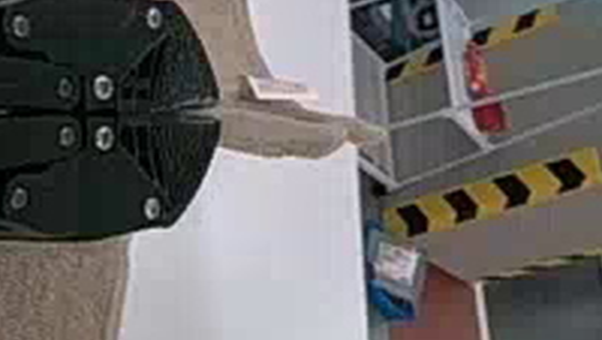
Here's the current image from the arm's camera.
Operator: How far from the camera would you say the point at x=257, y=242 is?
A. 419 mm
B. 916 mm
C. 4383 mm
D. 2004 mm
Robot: A. 419 mm
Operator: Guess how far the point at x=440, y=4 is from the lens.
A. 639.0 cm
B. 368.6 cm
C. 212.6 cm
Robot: C. 212.6 cm
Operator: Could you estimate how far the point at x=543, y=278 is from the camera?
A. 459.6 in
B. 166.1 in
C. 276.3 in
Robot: B. 166.1 in
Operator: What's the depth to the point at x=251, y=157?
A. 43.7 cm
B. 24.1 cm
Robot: A. 43.7 cm
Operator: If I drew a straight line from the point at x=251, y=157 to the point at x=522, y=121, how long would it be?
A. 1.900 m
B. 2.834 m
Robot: A. 1.900 m
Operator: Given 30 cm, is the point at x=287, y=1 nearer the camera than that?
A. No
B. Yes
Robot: A. No
